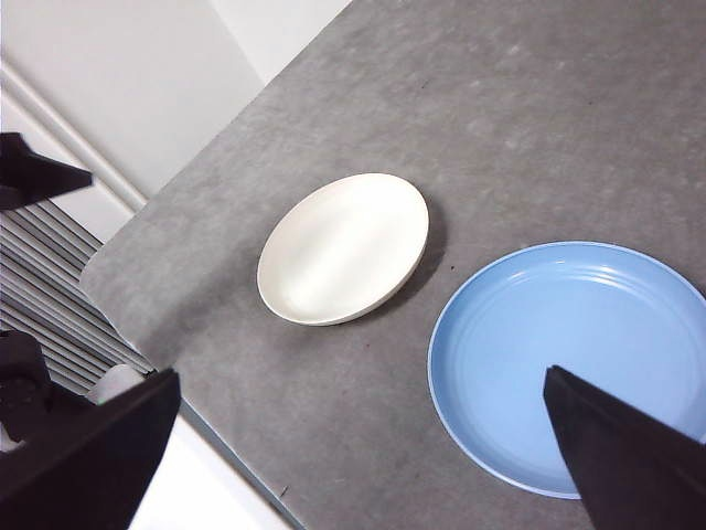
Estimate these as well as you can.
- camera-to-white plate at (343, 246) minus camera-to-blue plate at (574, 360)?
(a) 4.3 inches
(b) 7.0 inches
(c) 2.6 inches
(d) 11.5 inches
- (b)
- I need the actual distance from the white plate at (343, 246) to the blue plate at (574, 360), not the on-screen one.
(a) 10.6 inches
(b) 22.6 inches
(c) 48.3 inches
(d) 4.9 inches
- (a)
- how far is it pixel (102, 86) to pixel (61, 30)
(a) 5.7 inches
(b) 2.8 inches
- (a)
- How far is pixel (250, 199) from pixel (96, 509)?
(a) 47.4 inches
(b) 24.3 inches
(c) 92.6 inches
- (b)
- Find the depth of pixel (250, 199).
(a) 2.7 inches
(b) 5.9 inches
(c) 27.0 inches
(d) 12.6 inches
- (c)
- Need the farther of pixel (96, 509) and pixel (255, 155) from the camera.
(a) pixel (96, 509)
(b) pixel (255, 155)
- (b)
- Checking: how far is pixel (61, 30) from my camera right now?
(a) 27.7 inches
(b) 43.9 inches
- (b)
